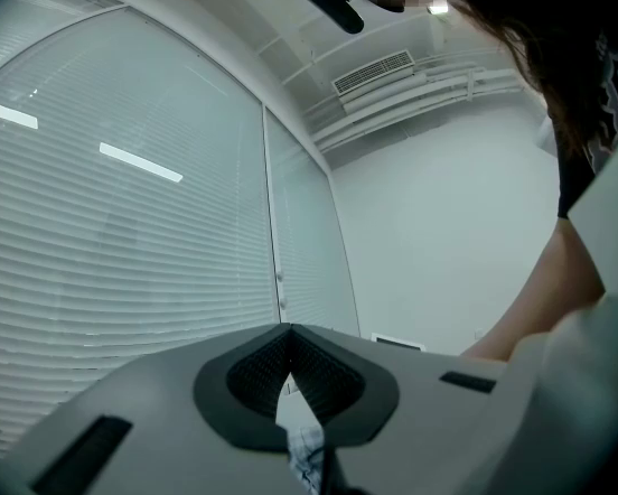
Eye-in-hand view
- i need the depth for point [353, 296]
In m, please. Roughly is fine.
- 1.5 metres
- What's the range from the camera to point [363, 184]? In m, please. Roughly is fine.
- 1.8 metres
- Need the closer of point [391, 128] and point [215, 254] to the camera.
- point [215, 254]
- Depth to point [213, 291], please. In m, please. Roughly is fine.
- 0.4 metres
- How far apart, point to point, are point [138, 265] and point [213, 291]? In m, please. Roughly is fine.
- 0.2 metres
